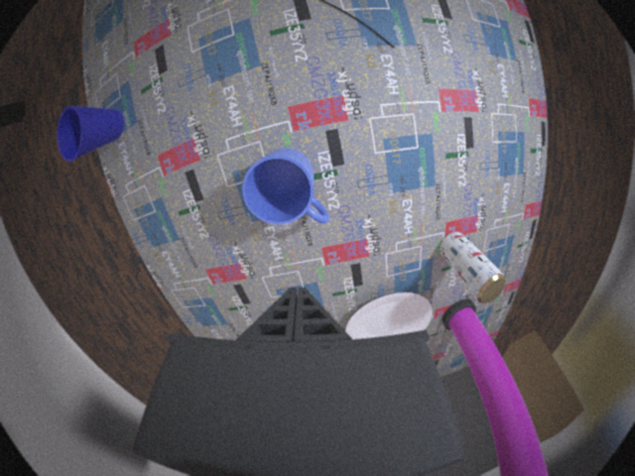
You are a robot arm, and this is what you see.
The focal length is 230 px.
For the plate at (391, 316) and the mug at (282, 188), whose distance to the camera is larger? My answer is the plate.
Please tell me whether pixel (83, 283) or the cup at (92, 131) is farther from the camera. Pixel (83, 283), I'd say.
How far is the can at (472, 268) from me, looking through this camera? Somewhere near 27.1 cm.
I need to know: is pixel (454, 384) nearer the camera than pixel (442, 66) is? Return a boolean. False
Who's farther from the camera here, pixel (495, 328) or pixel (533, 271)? Pixel (533, 271) is farther.
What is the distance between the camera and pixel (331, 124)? Looks like 27.2 cm.
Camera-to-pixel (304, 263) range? About 37.2 cm from the camera.
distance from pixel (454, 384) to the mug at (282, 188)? roughly 82.8 cm
